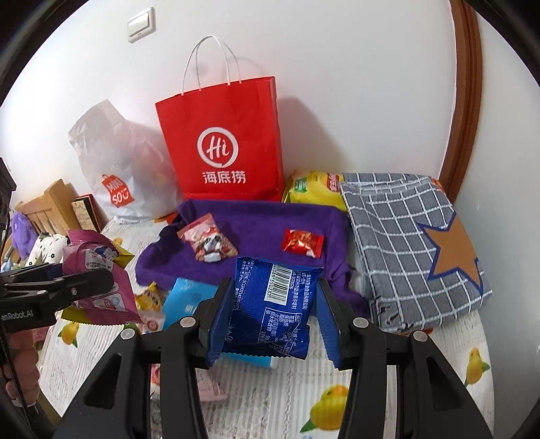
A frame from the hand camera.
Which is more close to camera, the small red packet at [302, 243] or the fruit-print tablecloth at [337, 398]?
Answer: Out of the small red packet at [302, 243] and the fruit-print tablecloth at [337, 398], closest to the camera is the fruit-print tablecloth.
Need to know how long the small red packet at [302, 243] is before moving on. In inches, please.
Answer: The physical length of the small red packet at [302, 243] comes to roughly 2.8 inches.
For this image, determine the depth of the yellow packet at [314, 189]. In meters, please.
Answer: The camera is separated from the yellow packet at [314, 189] by 0.426 meters.
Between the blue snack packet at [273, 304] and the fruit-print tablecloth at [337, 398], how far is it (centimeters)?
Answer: A straight line from the fruit-print tablecloth at [337, 398] to the blue snack packet at [273, 304] would be 20.1 centimeters long.
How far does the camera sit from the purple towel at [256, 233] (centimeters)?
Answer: The purple towel at [256, 233] appears at a camera distance of 40.0 centimeters.
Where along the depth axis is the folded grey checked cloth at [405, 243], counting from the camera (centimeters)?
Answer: The camera sees the folded grey checked cloth at [405, 243] at a depth of 32.2 centimeters.
